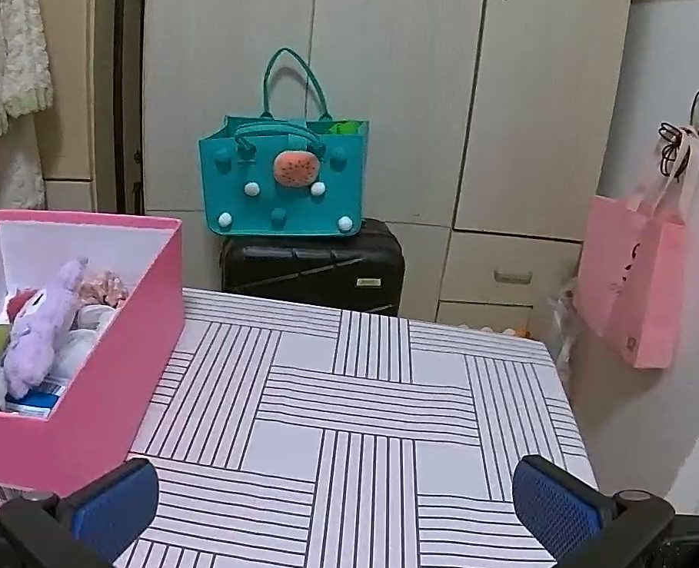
Question: The striped table located at (364, 416) is how far from the camera?
Answer: 45.5 cm

Question: Give the pixel coordinates of the teal bag.
Answer: (284, 179)

Question: How far apart, point to point, are pixel (14, 486) and pixel (535, 497)?
Answer: 27.9 cm

Question: nearer the camera? the pink box or pixel (634, 305)
Answer: the pink box

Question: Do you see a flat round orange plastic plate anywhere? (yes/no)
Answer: no

Question: Estimate depth: pixel (457, 60).
Answer: 113.9 cm

Question: Is a pink bag visible? (yes/no)
Answer: yes

